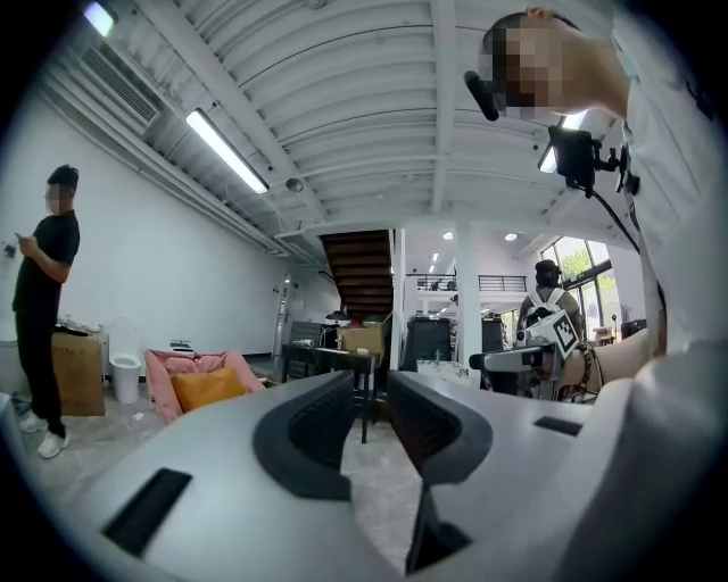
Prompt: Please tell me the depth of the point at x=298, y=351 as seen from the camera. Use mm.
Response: 1687 millimeters

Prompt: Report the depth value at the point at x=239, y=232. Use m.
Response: 2.555 meters

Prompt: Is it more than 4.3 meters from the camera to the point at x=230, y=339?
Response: no

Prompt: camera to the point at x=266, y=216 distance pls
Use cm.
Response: 272.8 centimeters

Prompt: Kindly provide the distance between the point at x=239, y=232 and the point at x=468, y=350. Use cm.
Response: 388.9 centimeters

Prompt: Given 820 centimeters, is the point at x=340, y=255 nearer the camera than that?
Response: yes

